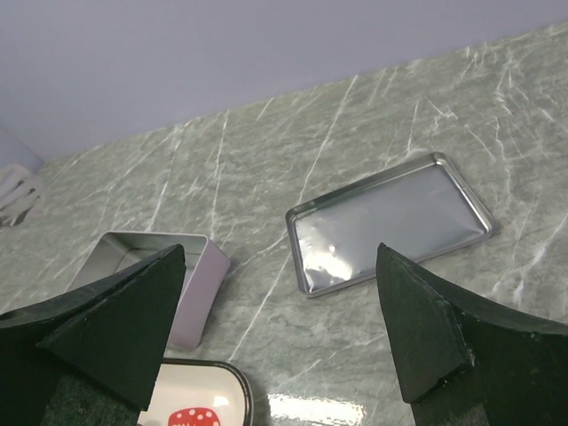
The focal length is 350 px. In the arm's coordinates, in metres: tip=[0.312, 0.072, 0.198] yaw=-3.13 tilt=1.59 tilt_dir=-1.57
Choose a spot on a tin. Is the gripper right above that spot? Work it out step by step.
Tin: pixel (200, 293)
Going straight down, the gripper lands at: (378, 376)
Gap right in the picture ~ -0.164 m
Gap up in the picture ~ 0.089 m
Picture right, in the arm's axes = (cos(yaw), sin(yaw)) = (cos(-3.13), sin(-3.13)) = (-1.000, -0.012)
Picture up, in the arm's axes = (-sin(yaw), cos(yaw)) = (0.012, -1.000)
Move = gap right * picture right + gap up * picture up = -0.164 * (-1.000, -0.012) + 0.089 * (0.012, -1.000) = (0.165, -0.087) m
New position = tip + move = (0.312, 0.072) + (0.165, -0.087) = (0.477, -0.015) m
Length of the move = sqrt(0.165**2 + (-0.087)**2) = 0.187 m
Lined up (within 0.02 m)? 0.187 >= 0.02, so no
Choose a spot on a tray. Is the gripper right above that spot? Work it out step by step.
Tray: pixel (240, 390)
Going straight down, the gripper lands at: (378, 376)
Gap right in the picture ~ -0.116 m
Gap up in the picture ~ -0.006 m
Picture right, in the arm's axes = (cos(yaw), sin(yaw)) = (cos(-3.13), sin(-3.13)) = (-1.000, -0.012)
Picture up, in the arm's axes = (-sin(yaw), cos(yaw)) = (0.012, -1.000)
Move = gap right * picture right + gap up * picture up = -0.116 * (-1.000, -0.012) + (-0.006) * (0.012, -1.000) = (0.116, 0.007) m
New position = tip + move = (0.312, 0.072) + (0.116, 0.007) = (0.428, 0.079) m
Length of the move = sqrt(0.116**2 + 0.007**2) = 0.116 m
Lined up (within 0.02 m)? 0.116 >= 0.02, so no
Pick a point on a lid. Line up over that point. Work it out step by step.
Lid: pixel (390, 222)
Going straight down, the gripper lands at: (378, 376)
Gap right in the picture ~ 0.038 m
Gap up in the picture ~ 0.149 m
Picture right, in the arm's axes = (cos(yaw), sin(yaw)) = (cos(-3.13), sin(-3.13)) = (-1.000, -0.012)
Picture up, in the arm's axes = (-sin(yaw), cos(yaw)) = (0.012, -1.000)
Move = gap right * picture right + gap up * picture up = 0.038 * (-1.000, -0.012) + 0.149 * (0.012, -1.000) = (-0.036, -0.149) m
New position = tip + move = (0.312, 0.072) + (-0.036, -0.149) = (0.276, -0.077) m
Length of the move = sqrt((-0.036)**2 + (-0.149)**2) = 0.153 m
Lined up before the move (within 0.02 m)? 0.153 >= 0.02, so no
